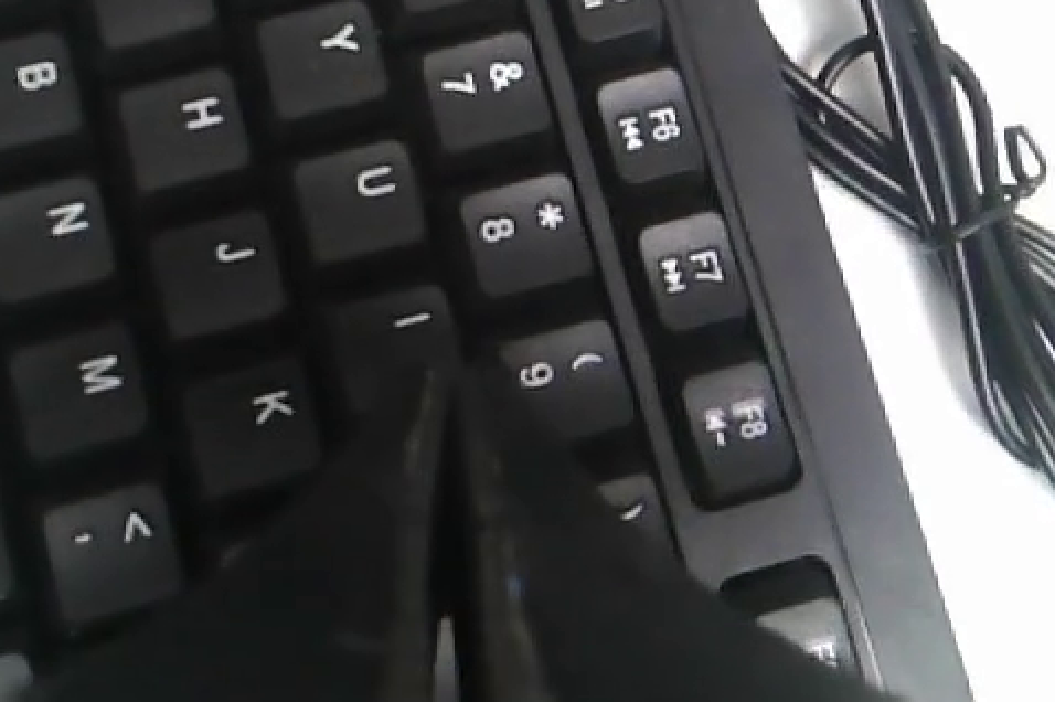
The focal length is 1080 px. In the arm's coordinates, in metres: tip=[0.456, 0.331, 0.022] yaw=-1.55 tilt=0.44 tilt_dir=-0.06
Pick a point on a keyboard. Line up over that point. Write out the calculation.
Keyboard: at (212, 67)
Going straight down, the gripper lands at: (442, 481)
Offset right in the picture: about -0.030 m
Offset up in the picture: about 0.051 m
Picture right, in the arm's axes = (cos(yaw), sin(yaw)) = (cos(-1.55), sin(-1.55)) = (0.021, -1.000)
Picture up, in the arm's axes = (-sin(yaw), cos(yaw)) = (1.000, 0.021)
Move = offset right * picture right + offset up * picture up = -0.030 * (0.021, -1.000) + 0.051 * (1.000, 0.021) = (0.050, 0.031) m
Goal = tip + move = (0.456, 0.331) + (0.050, 0.031) = (0.506, 0.362) m
Distance to move = sqrt(0.050^2 + 0.031^2) = 0.059 m
Lined up before the move (within 0.02 m)? 0.059 >= 0.02, so no
